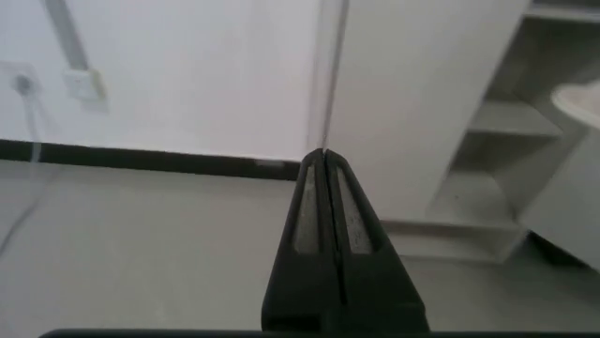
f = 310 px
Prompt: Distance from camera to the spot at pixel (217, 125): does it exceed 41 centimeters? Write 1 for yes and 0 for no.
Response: 1

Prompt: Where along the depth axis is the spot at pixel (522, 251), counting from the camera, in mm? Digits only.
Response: 624

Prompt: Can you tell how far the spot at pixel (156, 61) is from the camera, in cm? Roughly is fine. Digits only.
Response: 55

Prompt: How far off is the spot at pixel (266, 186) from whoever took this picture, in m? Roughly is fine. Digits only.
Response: 0.67

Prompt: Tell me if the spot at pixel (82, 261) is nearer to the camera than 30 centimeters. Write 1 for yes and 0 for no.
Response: 0

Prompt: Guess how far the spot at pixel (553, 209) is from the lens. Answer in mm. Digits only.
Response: 480

